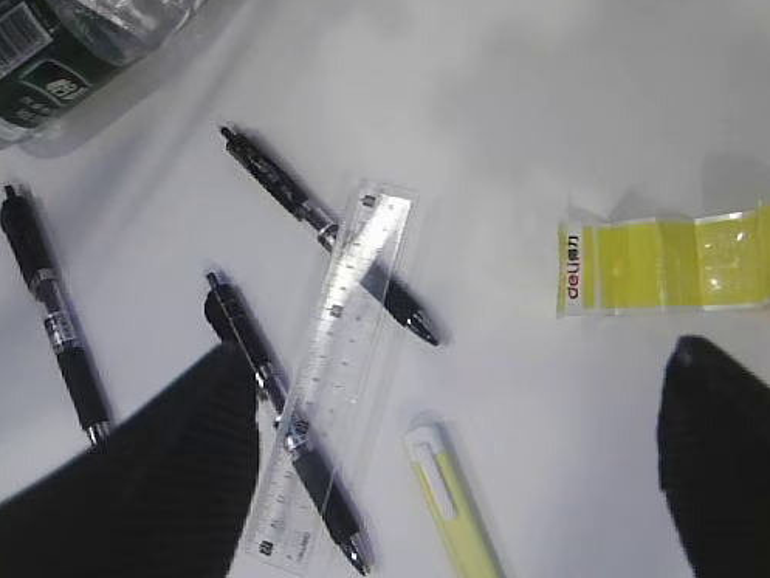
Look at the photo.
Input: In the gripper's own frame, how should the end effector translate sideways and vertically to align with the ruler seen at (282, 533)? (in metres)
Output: 0.070 m left / 0.189 m down
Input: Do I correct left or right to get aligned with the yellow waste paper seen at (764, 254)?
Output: Right
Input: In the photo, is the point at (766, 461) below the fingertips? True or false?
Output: True
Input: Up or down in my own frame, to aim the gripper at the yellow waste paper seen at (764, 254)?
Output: Down
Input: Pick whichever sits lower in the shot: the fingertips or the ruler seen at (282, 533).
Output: The ruler seen at (282, 533)
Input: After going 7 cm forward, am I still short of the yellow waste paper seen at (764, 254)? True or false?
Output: True
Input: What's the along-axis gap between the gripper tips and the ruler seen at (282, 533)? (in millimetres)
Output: 139 mm
